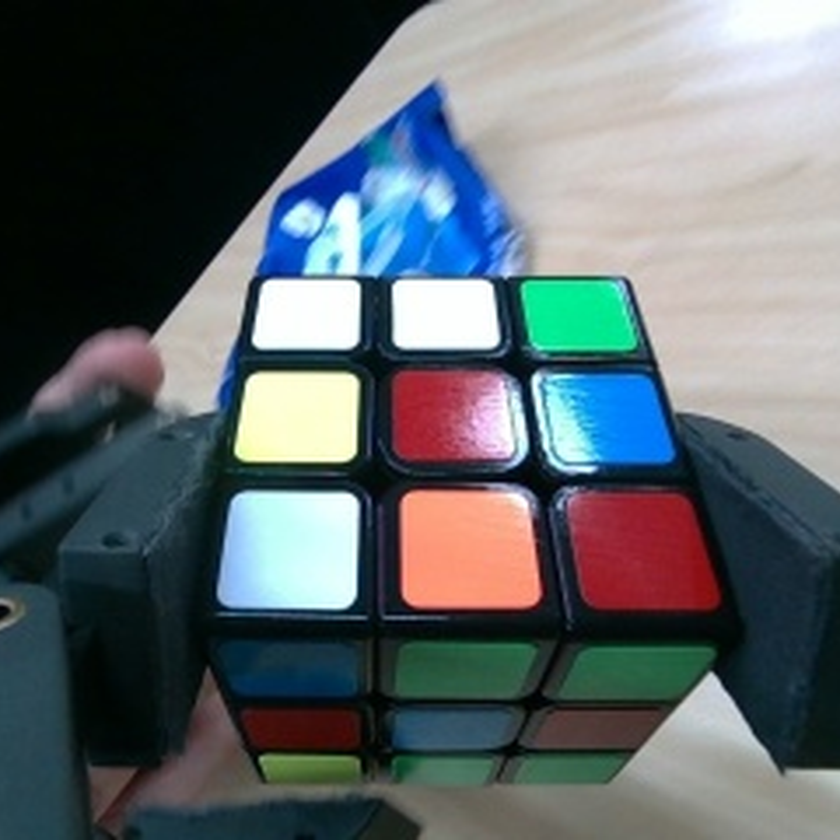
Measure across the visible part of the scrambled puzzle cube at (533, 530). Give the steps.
Actual span ≈ 5.4 cm
Edges: (218, 530), (705, 530)
Span in pixels = 705 - 218 = 487 px
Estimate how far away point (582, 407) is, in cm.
9.6
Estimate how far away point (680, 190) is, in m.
0.292
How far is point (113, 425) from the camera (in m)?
0.168
